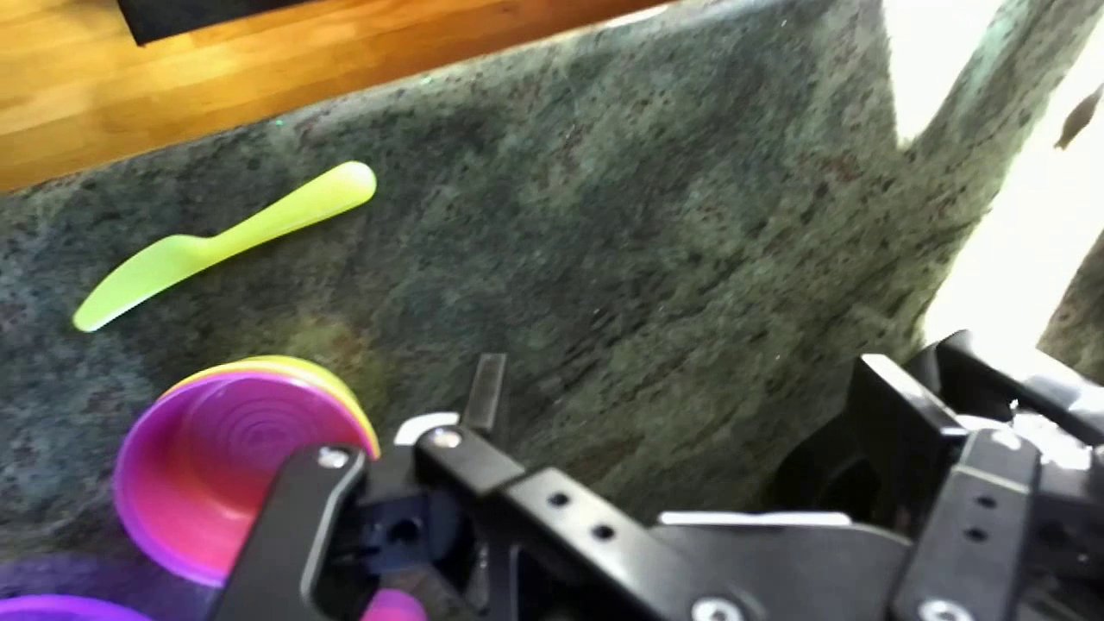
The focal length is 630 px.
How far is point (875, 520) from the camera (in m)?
0.428
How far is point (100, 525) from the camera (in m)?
0.366
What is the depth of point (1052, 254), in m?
0.456
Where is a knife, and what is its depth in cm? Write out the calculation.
Location: (215, 249)
Edges: (77, 308), (372, 170)
Apparent span = √((372 - 77)² + (308 - 170)²) = 326 px
Physical span ≈ 16.9 cm
Distance = focal length × physical span / apparent span = 630 × 16.9 / 326 = 32.7 cm
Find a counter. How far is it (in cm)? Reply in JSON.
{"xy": [673, 215], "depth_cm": 38.8}
